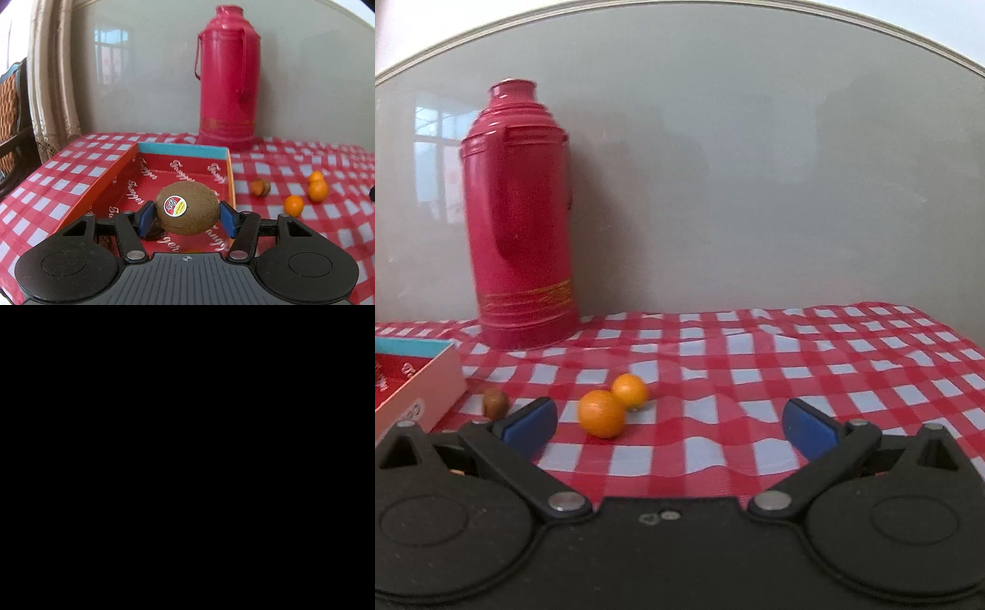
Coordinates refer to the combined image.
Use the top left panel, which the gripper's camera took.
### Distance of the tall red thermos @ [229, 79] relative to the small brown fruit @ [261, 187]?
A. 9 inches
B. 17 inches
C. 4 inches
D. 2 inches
A

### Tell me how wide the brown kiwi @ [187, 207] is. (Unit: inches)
2 inches

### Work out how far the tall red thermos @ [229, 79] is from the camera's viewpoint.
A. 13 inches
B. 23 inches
A

